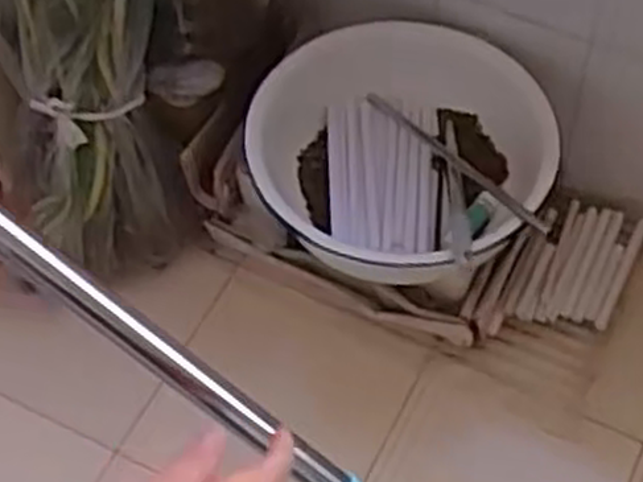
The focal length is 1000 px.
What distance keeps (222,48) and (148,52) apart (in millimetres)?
84

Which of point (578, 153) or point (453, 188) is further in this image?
point (578, 153)

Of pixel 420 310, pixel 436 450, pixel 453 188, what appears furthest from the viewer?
pixel 436 450

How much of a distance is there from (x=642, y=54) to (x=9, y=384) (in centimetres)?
89.8

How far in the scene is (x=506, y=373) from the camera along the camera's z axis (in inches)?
49.67

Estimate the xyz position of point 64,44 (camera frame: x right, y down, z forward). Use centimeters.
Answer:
(-27.0, -20.8, 110.2)

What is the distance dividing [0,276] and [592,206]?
80.2cm

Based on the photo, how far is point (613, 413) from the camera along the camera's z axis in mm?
1218

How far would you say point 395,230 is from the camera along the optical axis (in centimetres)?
116.4

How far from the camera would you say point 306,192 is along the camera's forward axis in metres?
1.201

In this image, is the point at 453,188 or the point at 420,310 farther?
the point at 420,310

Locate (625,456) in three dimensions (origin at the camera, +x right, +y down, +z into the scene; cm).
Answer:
(38.4, 27.3, 123.1)

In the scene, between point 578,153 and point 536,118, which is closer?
point 536,118

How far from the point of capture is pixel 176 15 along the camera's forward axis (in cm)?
114.1

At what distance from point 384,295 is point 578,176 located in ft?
1.029

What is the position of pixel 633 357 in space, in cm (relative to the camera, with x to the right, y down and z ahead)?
(39.6, 14.8, 123.8)

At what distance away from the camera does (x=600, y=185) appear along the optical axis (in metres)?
1.317

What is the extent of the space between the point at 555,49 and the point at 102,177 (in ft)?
1.818

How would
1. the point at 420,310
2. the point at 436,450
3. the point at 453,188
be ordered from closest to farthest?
1. the point at 453,188
2. the point at 420,310
3. the point at 436,450

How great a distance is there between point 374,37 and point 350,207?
0.210 m

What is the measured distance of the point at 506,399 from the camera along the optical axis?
126.6 cm

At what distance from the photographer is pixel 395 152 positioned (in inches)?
46.60

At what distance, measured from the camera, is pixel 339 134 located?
3.973ft
